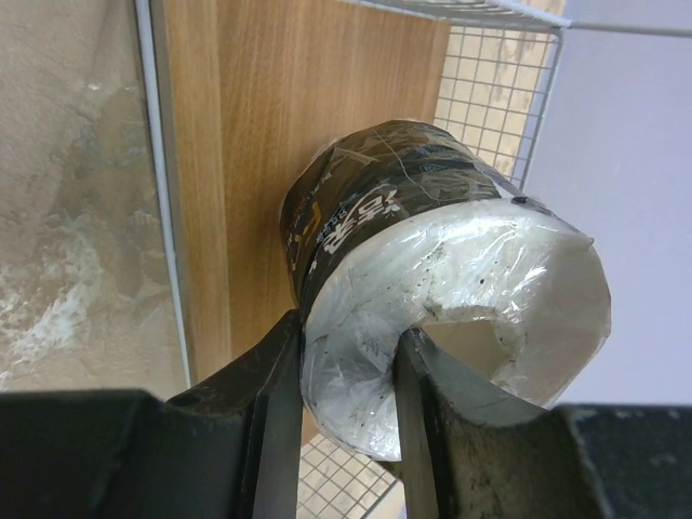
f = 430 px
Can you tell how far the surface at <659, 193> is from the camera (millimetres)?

429 millimetres

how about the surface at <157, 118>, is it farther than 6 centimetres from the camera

yep

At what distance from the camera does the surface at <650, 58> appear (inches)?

16.2 inches

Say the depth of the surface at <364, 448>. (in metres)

0.137 metres

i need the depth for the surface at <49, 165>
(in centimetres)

13.7 centimetres

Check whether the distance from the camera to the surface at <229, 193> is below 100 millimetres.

nope

